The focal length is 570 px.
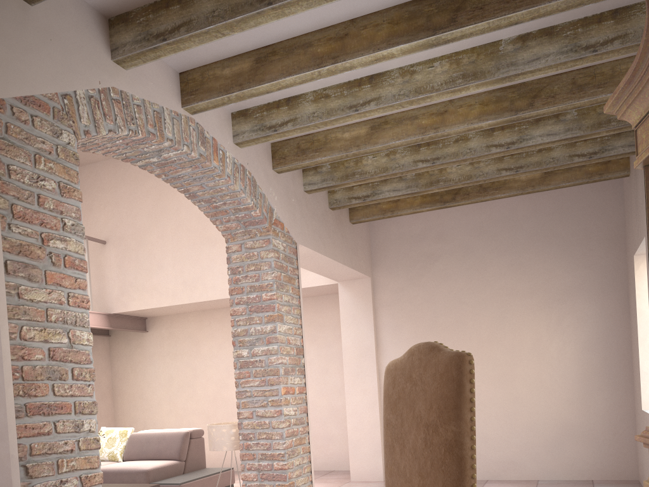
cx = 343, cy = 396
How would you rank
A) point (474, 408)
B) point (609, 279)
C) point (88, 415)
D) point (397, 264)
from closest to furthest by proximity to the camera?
point (474, 408), point (88, 415), point (609, 279), point (397, 264)

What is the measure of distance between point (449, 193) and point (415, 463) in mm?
3933

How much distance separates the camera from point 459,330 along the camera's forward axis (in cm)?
602

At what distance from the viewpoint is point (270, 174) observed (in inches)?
166

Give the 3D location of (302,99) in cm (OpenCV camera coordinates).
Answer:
(-26, -184, 355)

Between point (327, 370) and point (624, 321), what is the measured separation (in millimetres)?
3452

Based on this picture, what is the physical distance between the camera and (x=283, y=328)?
4278 millimetres

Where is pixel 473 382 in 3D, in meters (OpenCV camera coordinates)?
(0.45, -0.05, 2.01)

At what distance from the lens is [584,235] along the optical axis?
5.55 m

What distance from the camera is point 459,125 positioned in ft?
12.3

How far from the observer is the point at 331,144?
13.3ft

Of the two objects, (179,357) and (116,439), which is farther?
(179,357)

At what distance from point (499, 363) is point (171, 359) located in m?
4.67

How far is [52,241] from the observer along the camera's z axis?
2370 millimetres

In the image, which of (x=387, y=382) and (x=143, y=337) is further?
(x=143, y=337)

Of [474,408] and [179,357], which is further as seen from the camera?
[179,357]

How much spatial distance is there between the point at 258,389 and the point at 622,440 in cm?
356

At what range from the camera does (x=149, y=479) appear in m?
5.73

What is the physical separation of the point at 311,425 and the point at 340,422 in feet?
1.34

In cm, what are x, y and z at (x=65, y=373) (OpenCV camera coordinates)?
(-116, -10, 240)

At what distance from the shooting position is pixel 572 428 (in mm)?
5665

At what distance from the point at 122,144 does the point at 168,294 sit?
4.44 m

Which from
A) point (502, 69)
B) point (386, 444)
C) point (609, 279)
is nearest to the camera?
point (386, 444)
